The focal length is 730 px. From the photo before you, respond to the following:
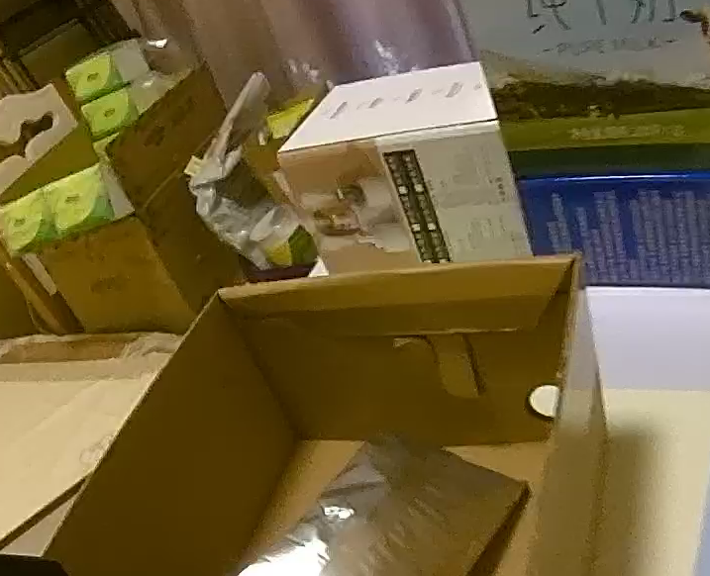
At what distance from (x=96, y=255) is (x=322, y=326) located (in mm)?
905

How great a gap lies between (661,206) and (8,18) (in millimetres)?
1653

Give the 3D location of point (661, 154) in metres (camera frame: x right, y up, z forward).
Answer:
(0.193, 0.092, 0.442)

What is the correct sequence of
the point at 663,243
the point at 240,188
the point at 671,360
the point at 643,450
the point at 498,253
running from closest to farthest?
the point at 643,450 → the point at 671,360 → the point at 663,243 → the point at 498,253 → the point at 240,188

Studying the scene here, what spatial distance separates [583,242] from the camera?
0.505 m

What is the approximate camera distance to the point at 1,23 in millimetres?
1578

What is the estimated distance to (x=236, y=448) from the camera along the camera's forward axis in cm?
42.8

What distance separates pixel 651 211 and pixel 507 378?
0.169 metres

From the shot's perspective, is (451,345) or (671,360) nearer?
(451,345)

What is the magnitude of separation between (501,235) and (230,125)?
2.528ft

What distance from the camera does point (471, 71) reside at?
1.900ft

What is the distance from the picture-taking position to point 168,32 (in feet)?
5.986

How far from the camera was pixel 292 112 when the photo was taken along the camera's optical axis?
120.1 centimetres

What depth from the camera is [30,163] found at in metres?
1.408

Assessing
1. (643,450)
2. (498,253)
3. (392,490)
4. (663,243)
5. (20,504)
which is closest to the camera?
(392,490)

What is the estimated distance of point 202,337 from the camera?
0.412 metres

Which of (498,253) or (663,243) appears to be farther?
(498,253)

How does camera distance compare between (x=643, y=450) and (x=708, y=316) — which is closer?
(x=643, y=450)

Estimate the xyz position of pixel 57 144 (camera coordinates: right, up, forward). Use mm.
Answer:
(-578, 304, 1372)

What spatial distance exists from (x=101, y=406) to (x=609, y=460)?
37.17 inches

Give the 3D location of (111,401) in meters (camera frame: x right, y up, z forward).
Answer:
(-0.397, -0.175, 1.154)

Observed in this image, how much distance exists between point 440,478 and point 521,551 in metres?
0.061

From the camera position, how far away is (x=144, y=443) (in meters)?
0.362
